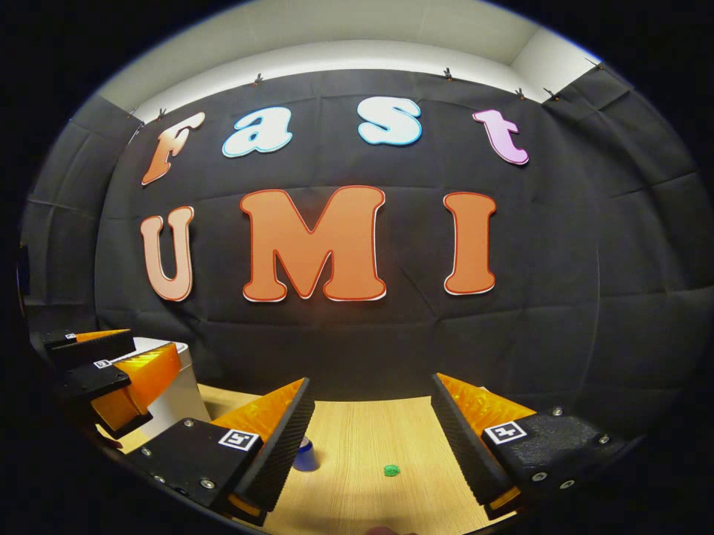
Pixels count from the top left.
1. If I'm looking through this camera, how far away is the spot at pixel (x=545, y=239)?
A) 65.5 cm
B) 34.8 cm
A
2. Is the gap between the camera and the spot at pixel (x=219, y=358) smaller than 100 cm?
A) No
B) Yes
B
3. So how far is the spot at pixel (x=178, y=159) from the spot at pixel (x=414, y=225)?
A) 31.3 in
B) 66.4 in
A
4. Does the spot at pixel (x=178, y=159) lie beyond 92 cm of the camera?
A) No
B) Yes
A
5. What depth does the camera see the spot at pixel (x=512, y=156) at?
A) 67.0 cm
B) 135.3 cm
A
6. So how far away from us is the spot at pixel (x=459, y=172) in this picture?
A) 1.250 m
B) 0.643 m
B
